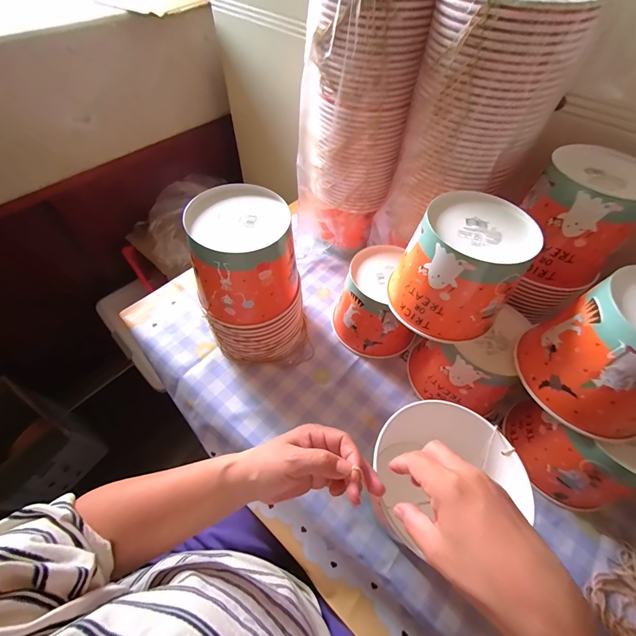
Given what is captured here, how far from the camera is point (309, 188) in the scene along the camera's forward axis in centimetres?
59.3

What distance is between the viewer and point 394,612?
1.379 feet

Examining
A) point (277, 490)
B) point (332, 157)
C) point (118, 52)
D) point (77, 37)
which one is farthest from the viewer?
point (118, 52)

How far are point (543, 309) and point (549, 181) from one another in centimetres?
18.4

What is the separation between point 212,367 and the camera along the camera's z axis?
1.754ft

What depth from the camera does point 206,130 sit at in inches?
39.59

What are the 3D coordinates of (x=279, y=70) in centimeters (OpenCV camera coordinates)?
(-12.7, -82.1, 103.0)

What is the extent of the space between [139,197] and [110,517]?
0.961 metres

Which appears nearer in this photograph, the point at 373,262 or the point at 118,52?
the point at 373,262

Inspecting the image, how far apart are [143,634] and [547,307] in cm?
57.7

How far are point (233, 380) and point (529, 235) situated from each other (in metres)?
0.466

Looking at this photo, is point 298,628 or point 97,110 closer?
point 298,628

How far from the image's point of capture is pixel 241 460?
1.026ft

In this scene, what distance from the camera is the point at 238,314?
0.441 metres

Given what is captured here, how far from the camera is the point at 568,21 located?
299 mm

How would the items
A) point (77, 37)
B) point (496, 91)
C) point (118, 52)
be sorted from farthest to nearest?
point (118, 52) > point (77, 37) > point (496, 91)

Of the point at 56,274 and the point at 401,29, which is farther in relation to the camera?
the point at 56,274

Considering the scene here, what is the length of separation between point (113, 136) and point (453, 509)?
4.697 feet

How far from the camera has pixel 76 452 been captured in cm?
95.7

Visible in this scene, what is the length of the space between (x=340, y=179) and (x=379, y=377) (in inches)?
14.03

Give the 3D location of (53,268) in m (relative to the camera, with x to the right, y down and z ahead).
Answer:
(-0.753, -0.142, 0.884)

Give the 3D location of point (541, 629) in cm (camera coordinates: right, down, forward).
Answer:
(12.2, 17.1, 17.0)

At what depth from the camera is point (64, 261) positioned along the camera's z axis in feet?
2.948
